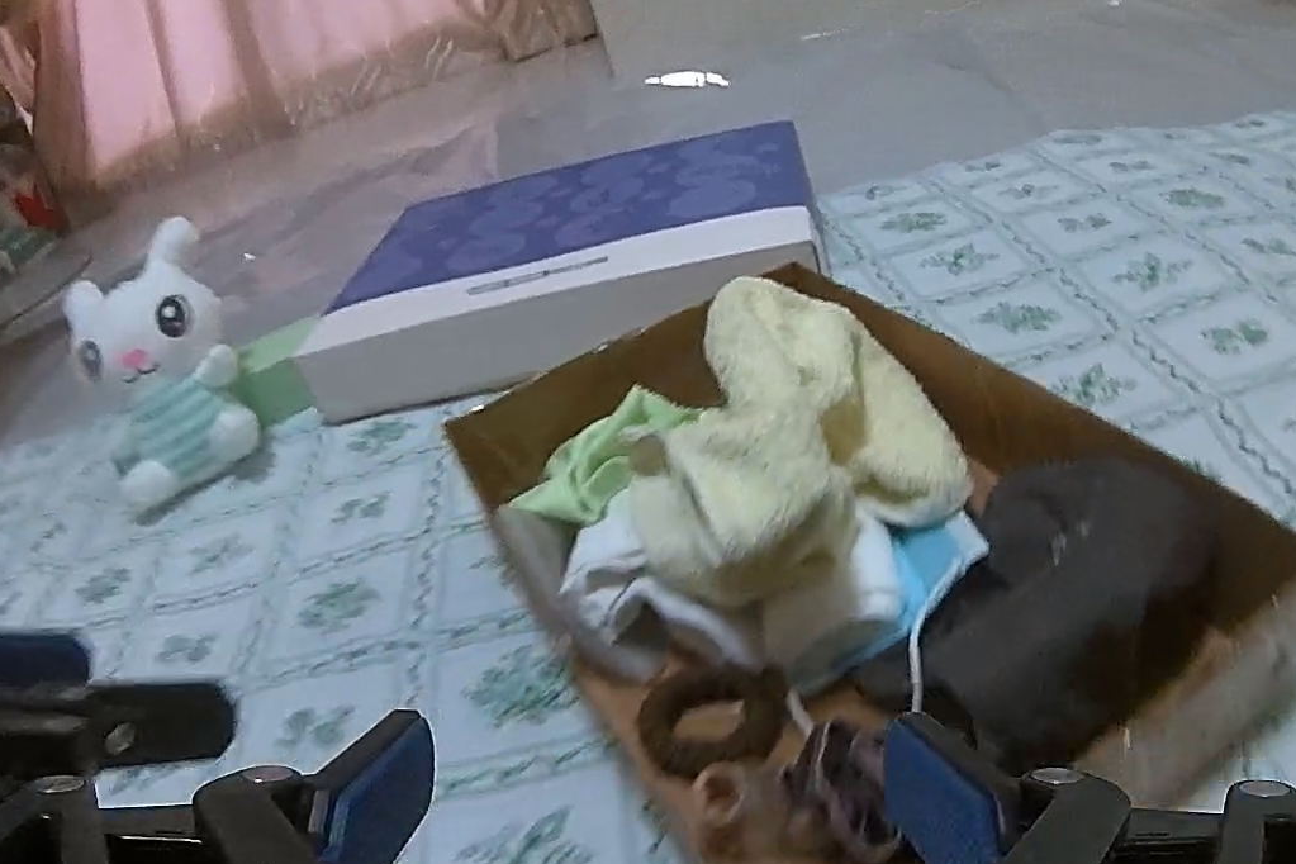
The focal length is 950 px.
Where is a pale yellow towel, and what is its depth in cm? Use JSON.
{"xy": [749, 497], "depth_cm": 30.2}
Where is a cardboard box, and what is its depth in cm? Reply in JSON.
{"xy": [488, 285], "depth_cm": 60.8}
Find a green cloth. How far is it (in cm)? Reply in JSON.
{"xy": [580, 479], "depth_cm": 42.9}
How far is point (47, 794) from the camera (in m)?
0.08
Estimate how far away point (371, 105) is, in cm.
193.4
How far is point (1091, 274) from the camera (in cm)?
53.4
